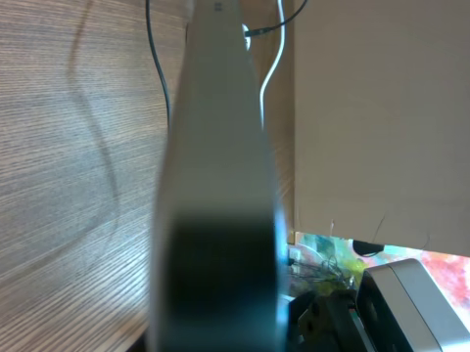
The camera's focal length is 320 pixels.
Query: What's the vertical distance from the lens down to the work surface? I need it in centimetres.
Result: 28.4
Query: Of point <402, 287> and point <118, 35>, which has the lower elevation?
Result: point <118, 35>
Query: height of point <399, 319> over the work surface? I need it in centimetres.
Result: 28.6
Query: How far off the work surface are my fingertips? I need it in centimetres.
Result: 23.6
